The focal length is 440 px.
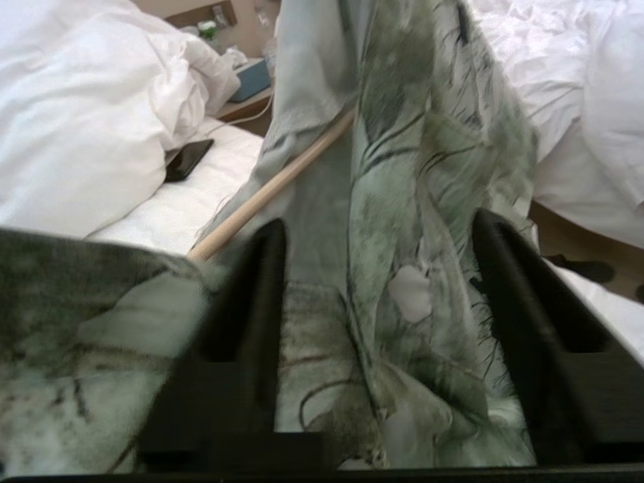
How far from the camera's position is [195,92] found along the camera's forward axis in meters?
1.030

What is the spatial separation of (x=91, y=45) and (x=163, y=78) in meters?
0.135

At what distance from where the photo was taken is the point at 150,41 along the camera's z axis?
3.159 feet

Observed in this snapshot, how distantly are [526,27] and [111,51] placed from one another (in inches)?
37.26

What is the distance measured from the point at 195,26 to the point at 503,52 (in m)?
1.185

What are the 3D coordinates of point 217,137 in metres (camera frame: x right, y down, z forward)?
(-0.244, -0.246, 1.044)

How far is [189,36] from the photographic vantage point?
1071 mm

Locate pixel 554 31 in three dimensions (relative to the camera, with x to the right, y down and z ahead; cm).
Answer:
(55.2, -49.8, 101.2)

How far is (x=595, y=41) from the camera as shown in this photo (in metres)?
0.877

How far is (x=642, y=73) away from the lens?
760 millimetres

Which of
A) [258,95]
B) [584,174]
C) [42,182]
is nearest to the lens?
[42,182]

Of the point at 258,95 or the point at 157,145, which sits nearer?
the point at 157,145

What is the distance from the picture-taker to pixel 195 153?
38.15 inches

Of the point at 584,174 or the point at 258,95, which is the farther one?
the point at 258,95

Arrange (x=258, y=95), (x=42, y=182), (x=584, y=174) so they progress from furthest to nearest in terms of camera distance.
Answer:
1. (x=258, y=95)
2. (x=584, y=174)
3. (x=42, y=182)

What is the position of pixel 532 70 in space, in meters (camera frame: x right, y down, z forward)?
(0.459, -0.374, 0.933)

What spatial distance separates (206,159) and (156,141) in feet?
0.437

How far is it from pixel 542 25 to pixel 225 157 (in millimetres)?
833

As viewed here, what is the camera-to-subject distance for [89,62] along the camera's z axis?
0.805 meters

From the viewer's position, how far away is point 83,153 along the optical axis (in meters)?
0.738

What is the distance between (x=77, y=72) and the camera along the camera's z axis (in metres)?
0.777

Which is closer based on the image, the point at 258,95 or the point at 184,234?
the point at 184,234

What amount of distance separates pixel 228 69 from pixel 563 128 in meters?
0.857
